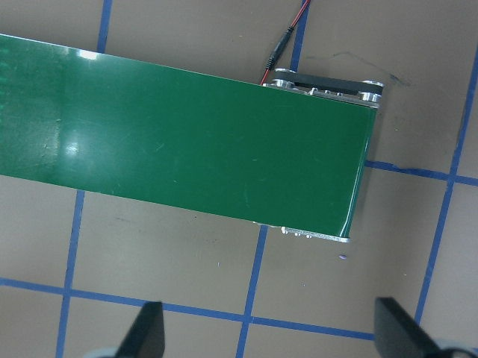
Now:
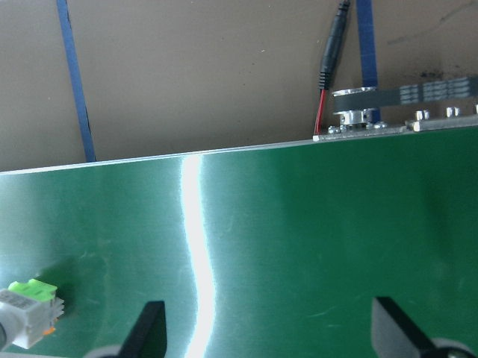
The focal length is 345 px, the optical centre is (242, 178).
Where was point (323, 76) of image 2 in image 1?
[270, 61]
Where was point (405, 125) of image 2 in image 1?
[306, 92]
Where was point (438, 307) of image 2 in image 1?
[298, 185]
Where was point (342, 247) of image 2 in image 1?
[262, 144]
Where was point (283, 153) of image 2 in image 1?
[246, 86]
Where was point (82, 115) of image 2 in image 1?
[103, 30]
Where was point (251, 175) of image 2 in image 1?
[225, 94]
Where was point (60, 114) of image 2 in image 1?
[85, 23]
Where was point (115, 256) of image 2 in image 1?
[121, 121]
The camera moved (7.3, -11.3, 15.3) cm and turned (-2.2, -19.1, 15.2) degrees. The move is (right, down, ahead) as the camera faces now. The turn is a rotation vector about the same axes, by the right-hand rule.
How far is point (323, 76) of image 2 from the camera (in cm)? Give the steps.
In image 1: (270, 61)
Lens distortion: small
With the camera's turn undone = (270, 61) rotated by (2.2, 19.1, -15.2) degrees = (356, 17)
Parallax in y = 17 - 76 = -59 px
Pixels from centre = 17 - 178 = -161 px
Depth = (focal length * move down - pixels from centre * move ahead) / parallax = (345 * (-11.3) - (-161) * 15.3) / (-59) = (-3898.5 - (-2463.3)) / (-59) = -1435.2 / (-59) = 24.3 cm
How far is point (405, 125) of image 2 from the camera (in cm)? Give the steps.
In image 1: (306, 92)
Lens distortion: small
With the camera's turn undone = (306, 92) rotated by (2.2, 19.1, -15.2) degrees = (406, 35)
Parallax in y = 35 - 125 = -90 px
Pixels from centre = 35 - 178 = -143 px
Depth = (focal length * move down - pixels from centre * move ahead) / parallax = (345 * (-11.3) - (-143) * 15.3) / (-90) = (-3898.5 - (-2187.9)) / (-90) = -1710.6 / (-90) = 19.0 cm
